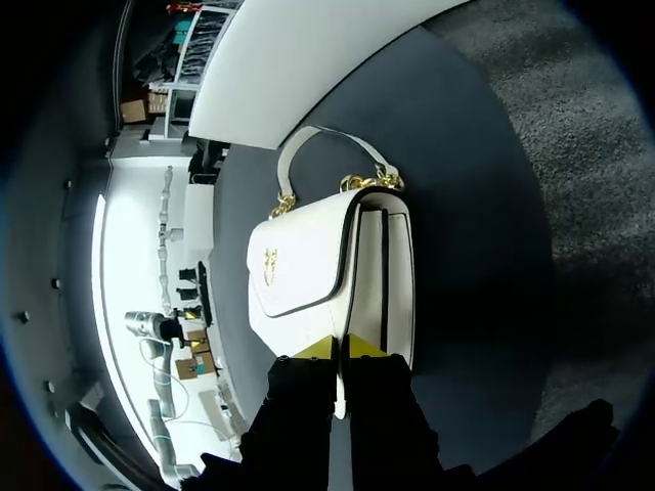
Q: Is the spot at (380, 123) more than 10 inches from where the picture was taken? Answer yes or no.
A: no
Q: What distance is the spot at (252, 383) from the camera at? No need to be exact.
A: 20 inches
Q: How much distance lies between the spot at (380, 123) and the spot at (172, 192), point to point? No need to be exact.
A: 143 inches
